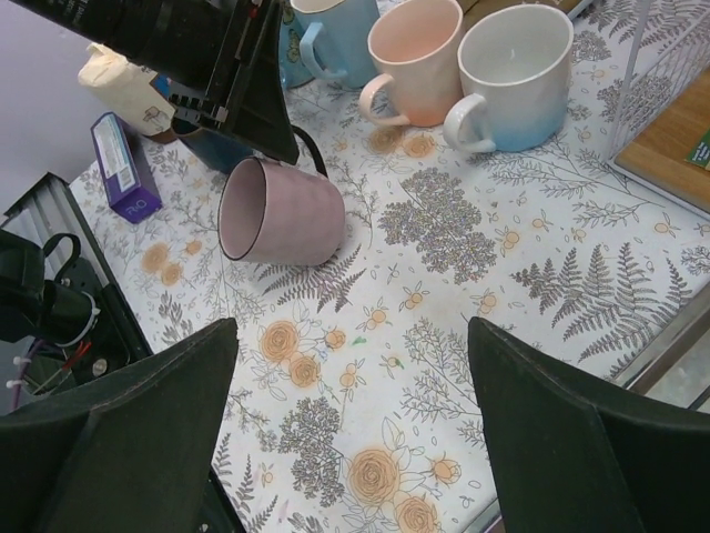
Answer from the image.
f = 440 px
With the handle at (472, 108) as the reference, the light blue mug at (338, 24) lies to the left in the picture.
Left/right direction to push the light blue mug at (338, 24) to the white mug at (516, 54): right.
The gripper backs away from the pink mug at (282, 213) by moving to the right.
